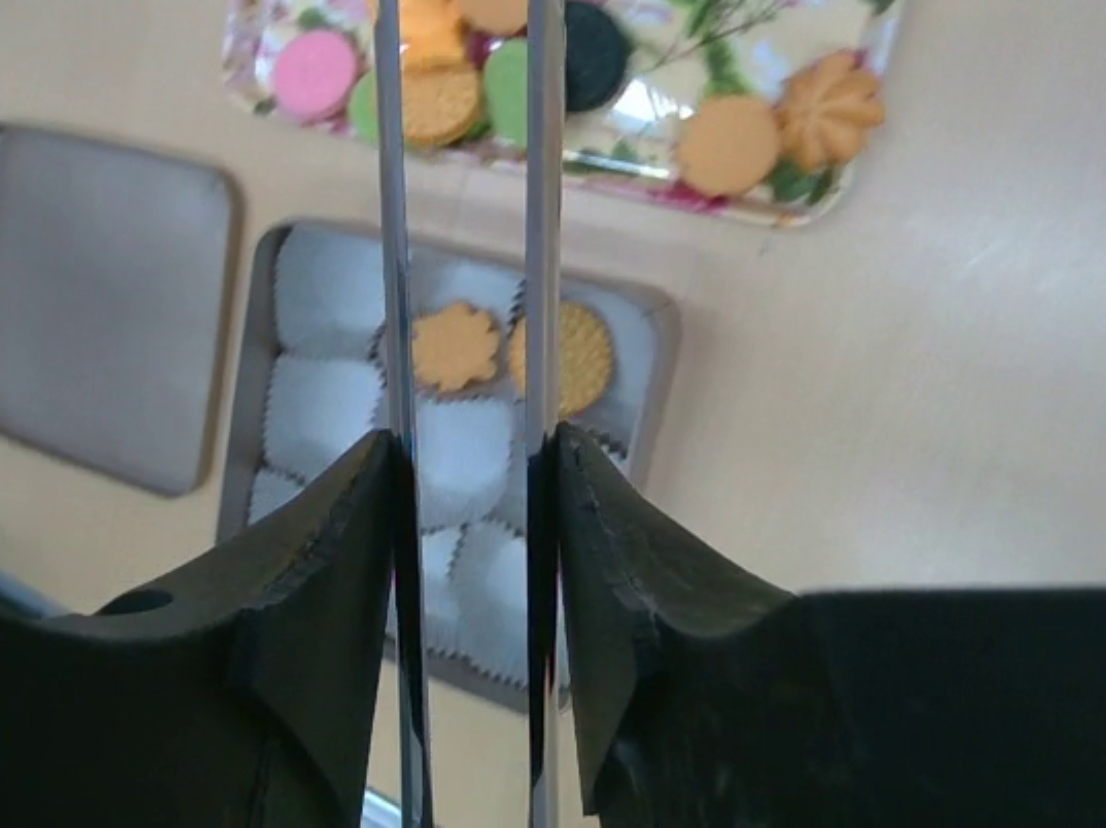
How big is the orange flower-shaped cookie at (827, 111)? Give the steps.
Physical span ≈ 3.9 cm
Endpoints: (792, 76), (862, 146)
Span in pixels = √((862 - 792)² + (146 - 76)²) = 99 px
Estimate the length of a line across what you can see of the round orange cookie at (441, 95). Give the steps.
Physical span ≈ 3.4 cm
Endpoints: (440, 67), (444, 144)
Span in pixels = √((444 - 440)² + (144 - 67)²) = 77 px
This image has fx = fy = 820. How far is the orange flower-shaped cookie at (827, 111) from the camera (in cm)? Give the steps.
Distance = focal length × physical span / span in pixels = 820 × 3.9 / 99 = 32.3 cm
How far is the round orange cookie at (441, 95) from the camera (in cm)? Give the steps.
Distance = focal length × physical span / span in pixels = 820 × 3.4 / 77 = 36.2 cm
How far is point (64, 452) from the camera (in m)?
0.484
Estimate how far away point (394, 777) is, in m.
0.424
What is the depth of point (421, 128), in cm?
34.9
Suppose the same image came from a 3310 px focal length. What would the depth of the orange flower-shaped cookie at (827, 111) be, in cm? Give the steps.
Distance = focal length × physical span / span in pixels = 3310 × 3.9 / 99 = 130.4 cm
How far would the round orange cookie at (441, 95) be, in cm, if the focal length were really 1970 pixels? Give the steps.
Distance = focal length × physical span / span in pixels = 1970 × 3.4 / 77 = 87.0 cm
